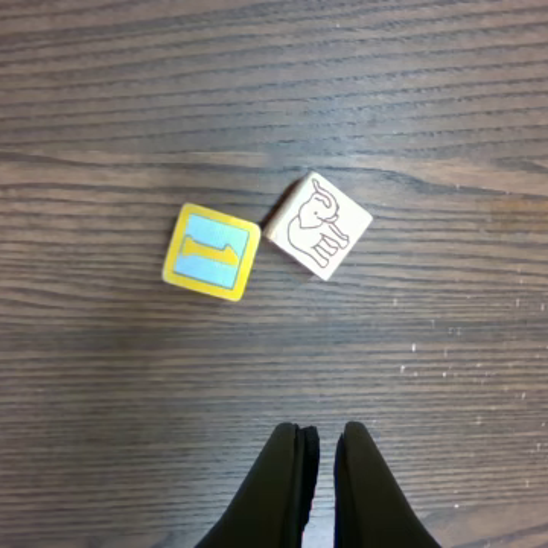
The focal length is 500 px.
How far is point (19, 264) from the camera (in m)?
0.197
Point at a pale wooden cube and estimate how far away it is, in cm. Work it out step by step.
Position in the image: (318, 223)
Endpoints: (286, 201), (351, 249)
Size in the image = sqrt((351 - 286)^2 + (249 - 201)^2) = 81 px
Physical size ≈ 3.0 cm
Depth = focal length * physical size / size in the image = 500 * 3.0 / 81 = 18.5 cm
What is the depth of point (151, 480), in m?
0.212
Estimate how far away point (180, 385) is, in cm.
21.0
